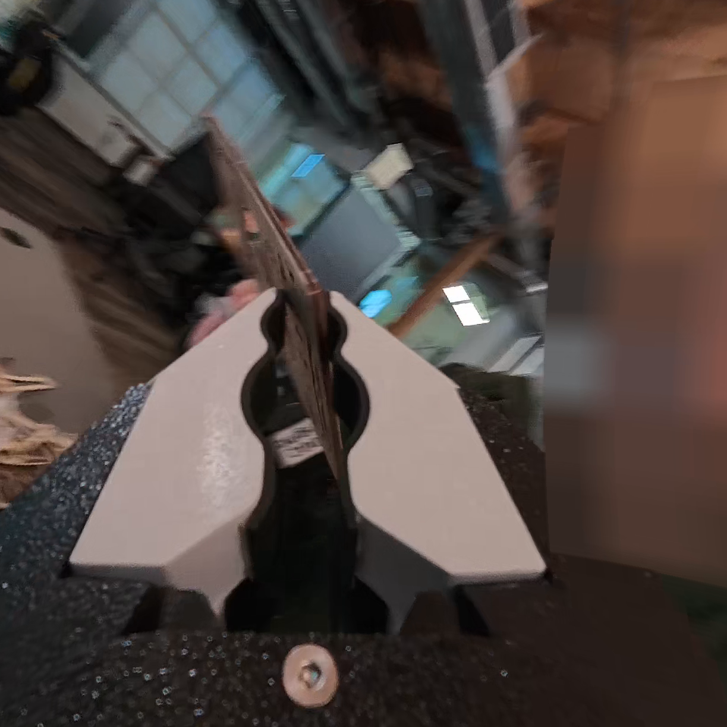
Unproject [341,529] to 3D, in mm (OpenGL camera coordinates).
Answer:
(-17, -111, -328)

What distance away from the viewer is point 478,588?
6.6 centimetres

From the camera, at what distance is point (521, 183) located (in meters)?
4.422

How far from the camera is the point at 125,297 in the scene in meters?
2.862

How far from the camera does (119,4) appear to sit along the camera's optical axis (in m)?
4.423

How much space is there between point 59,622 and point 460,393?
7.4 cm

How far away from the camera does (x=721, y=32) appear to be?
270.2 cm

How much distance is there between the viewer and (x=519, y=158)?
4130 mm

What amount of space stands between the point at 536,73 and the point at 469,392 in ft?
16.220

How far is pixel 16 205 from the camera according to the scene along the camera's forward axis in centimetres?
253.4

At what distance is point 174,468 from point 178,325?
11.351ft

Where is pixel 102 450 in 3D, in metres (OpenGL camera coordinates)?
(-0.044, -0.015, -0.077)

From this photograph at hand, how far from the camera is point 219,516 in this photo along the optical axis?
6.9cm

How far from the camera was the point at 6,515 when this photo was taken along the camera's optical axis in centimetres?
6.6

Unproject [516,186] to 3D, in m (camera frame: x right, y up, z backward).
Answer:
(1.323, 1.585, -4.393)
